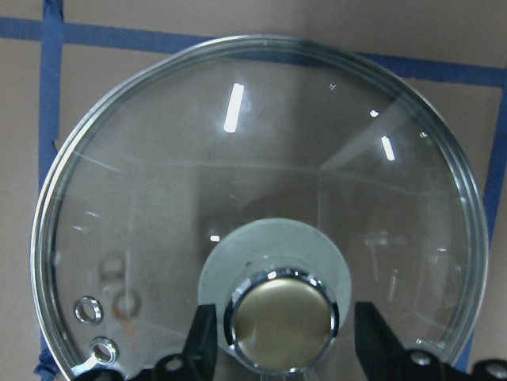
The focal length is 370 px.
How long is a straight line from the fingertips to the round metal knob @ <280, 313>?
Approx. 0.8 in
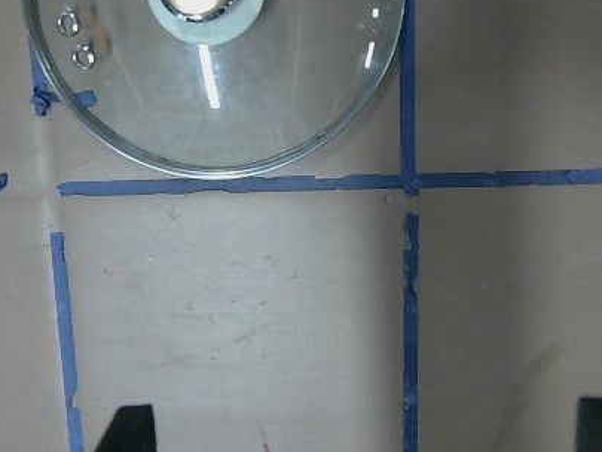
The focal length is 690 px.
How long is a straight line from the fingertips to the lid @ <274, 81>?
Approx. 12.1 in
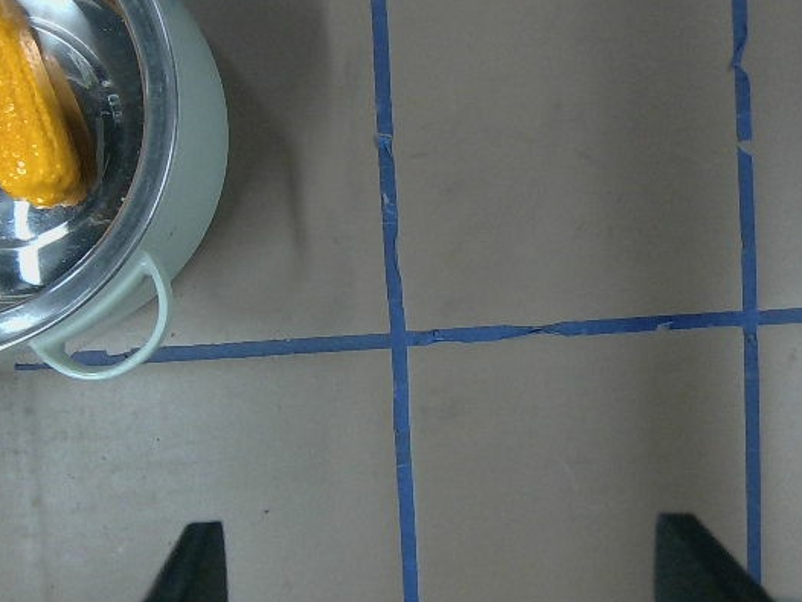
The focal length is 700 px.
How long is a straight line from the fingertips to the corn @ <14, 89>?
Approx. 13.1 in
